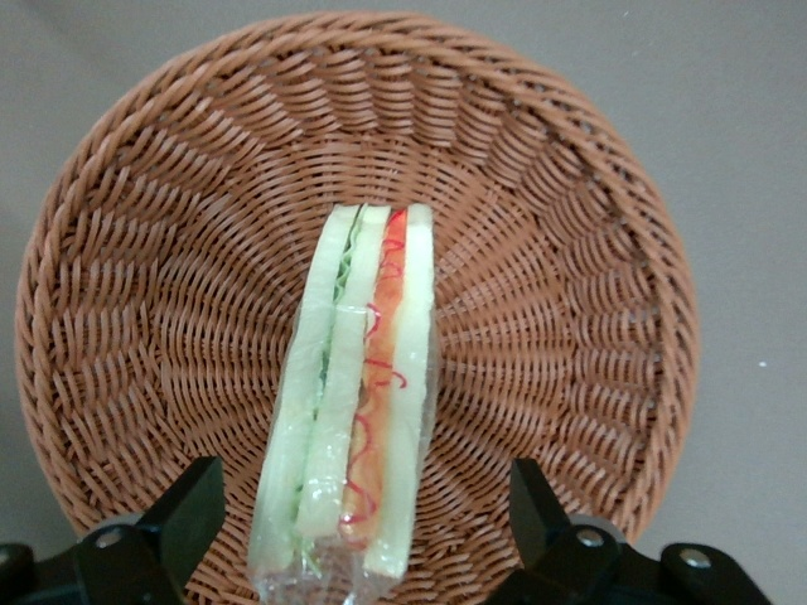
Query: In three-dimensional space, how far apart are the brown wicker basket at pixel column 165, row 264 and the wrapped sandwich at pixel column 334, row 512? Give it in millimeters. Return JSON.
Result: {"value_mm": 165}
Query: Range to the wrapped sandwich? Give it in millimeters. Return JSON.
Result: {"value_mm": 144}
